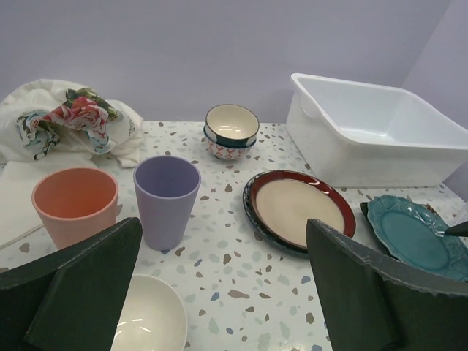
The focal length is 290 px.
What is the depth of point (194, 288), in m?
0.398
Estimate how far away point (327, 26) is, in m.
0.719
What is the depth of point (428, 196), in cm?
70.8
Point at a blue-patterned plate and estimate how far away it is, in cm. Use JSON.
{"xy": [410, 230], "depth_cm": 56.3}
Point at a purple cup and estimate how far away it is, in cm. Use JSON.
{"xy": [166, 180], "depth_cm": 41.6}
